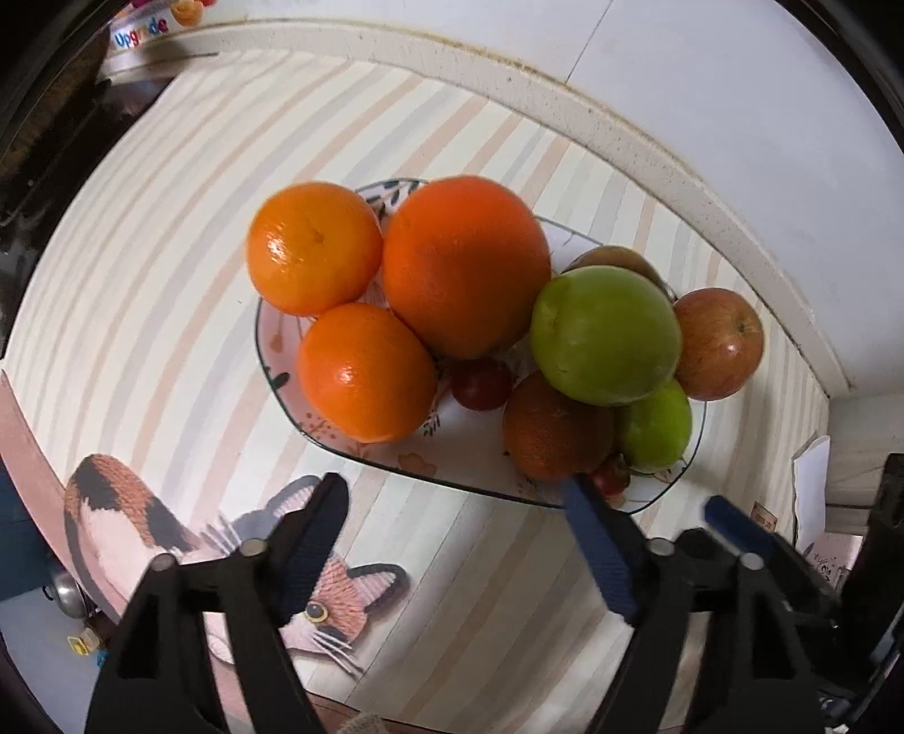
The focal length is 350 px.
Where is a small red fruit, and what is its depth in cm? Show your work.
Pixel: (481, 383)
Edge pixels: (451, 384), (512, 384)
Size in pixels = 512 − 451 = 61 px
Physical size ≈ 3.0 cm
Depth = focal length × physical size / size in pixels = 350 × 3.0 / 61 = 17.2 cm
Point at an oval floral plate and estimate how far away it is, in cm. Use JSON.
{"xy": [456, 449], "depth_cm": 17.7}
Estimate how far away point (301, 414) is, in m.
0.153
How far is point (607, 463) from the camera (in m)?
0.162
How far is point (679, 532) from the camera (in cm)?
20.8
